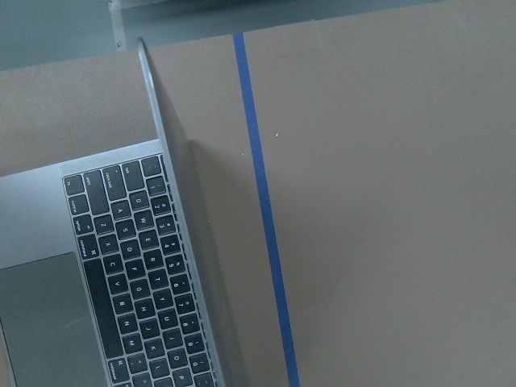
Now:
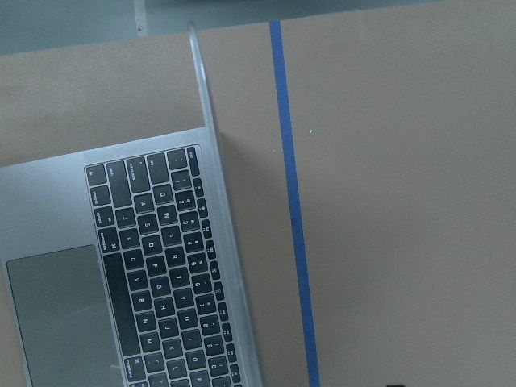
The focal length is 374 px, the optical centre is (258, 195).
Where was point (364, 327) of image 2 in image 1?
[337, 318]
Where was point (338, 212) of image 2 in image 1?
[306, 209]
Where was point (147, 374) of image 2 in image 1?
[131, 375]
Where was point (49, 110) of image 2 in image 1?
[27, 125]
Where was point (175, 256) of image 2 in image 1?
[153, 259]
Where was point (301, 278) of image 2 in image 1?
[274, 274]
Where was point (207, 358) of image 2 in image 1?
[188, 356]
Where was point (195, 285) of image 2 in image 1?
[173, 285]
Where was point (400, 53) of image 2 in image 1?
[356, 58]
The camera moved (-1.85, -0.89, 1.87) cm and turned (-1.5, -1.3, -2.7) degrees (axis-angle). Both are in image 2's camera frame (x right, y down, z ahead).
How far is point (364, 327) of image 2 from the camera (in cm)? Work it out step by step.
In image 1: (337, 318)
Lens distortion: small
With the camera's turn undone = (337, 318) rotated by (1.5, 1.3, 2.7) degrees = (340, 312)
Parallax in x = 340 − 364 = -24 px
Pixels from centre = 340 − 258 = 82 px
Depth = (focal length × move right − pixels from centre × move ahead) ÷ parallax = (374 × (-1.85) − 82 × 1.87) ÷ (-24) = (-691.9 − 153.34) ÷ (-24) = -845.24 ÷ (-24) = 35.2 cm
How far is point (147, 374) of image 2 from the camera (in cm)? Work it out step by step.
In image 1: (131, 375)
Lens distortion: small
With the camera's turn undone = (131, 375) rotated by (1.5, 1.3, 2.7) degrees = (134, 356)
Parallax in y = 356 − 374 = -18 px
Pixels from centre = 356 − 195 = 161 px
Depth = (focal length × move down − pixels from centre × move ahead) ÷ parallax = (374 × (-0.89) − 161 × 1.87) ÷ (-18) = (-332.86 − 301.07) ÷ (-18) = -633.93 ÷ (-18) = 35.2 cm
